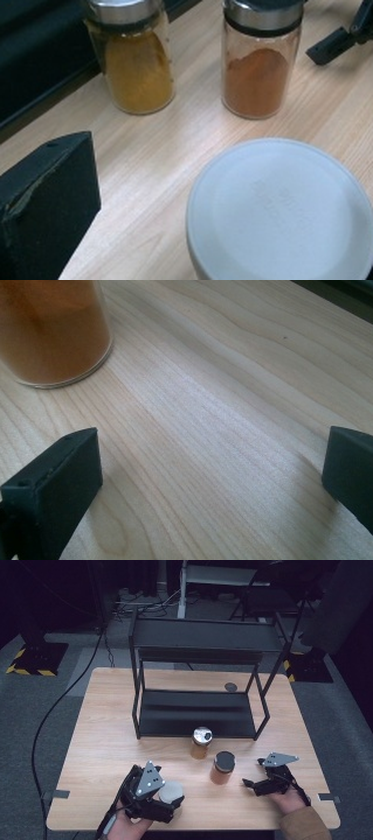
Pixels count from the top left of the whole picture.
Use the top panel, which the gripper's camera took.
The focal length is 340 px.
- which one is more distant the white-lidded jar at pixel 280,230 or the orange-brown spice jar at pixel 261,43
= orange-brown spice jar
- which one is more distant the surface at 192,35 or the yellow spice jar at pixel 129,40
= surface at 192,35
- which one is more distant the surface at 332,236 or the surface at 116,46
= surface at 116,46
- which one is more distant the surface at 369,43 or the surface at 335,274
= surface at 369,43
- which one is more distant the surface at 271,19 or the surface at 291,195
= surface at 271,19
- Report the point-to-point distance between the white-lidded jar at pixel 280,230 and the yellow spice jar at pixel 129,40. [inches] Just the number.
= 6.5
